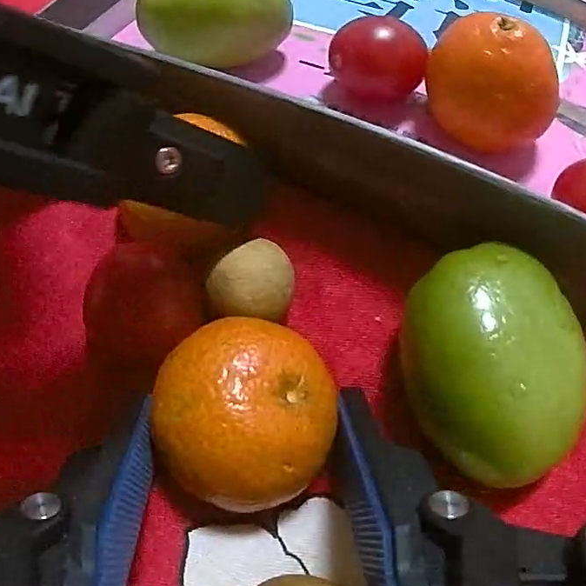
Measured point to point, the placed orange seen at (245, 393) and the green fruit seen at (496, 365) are 5.0 cm apart.
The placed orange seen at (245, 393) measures 3.9 cm across.
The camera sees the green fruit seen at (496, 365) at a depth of 9.6 cm.
